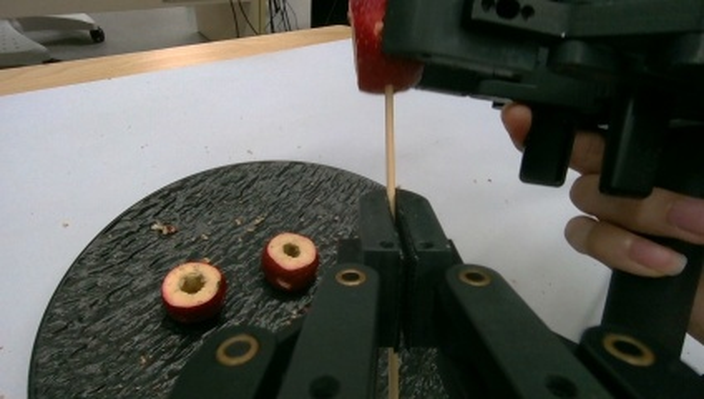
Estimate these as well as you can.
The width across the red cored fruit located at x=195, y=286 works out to 0.028m.
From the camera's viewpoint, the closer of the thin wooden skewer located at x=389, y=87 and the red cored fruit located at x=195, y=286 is the thin wooden skewer.
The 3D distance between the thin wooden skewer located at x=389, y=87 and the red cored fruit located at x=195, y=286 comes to 0.137m.
